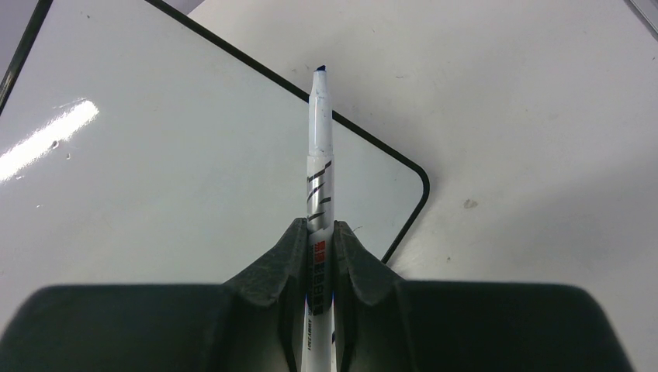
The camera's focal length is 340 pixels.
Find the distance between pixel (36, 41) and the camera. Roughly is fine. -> Pixel (36, 41) sits about 23 cm away.
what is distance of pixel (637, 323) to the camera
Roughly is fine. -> Looks like 25 cm.
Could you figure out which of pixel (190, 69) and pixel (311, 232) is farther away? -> Farther: pixel (190, 69)
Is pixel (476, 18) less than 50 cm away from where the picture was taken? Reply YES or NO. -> YES.
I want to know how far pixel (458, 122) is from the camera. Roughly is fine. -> Around 31 cm.
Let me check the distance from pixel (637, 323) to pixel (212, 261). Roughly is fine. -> Somewhere around 33 cm.
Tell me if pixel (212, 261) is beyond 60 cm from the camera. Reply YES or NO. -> NO.
